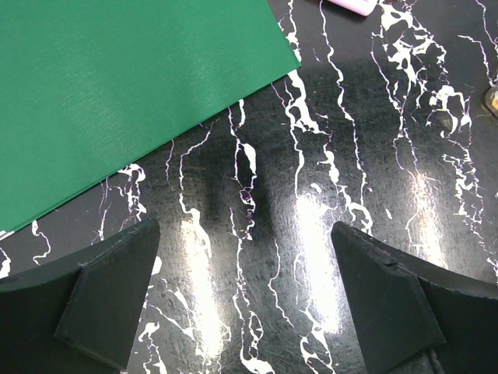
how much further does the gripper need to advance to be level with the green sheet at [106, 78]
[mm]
154 mm

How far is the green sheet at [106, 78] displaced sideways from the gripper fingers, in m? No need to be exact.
0.12 m left

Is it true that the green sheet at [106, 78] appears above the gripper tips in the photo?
yes

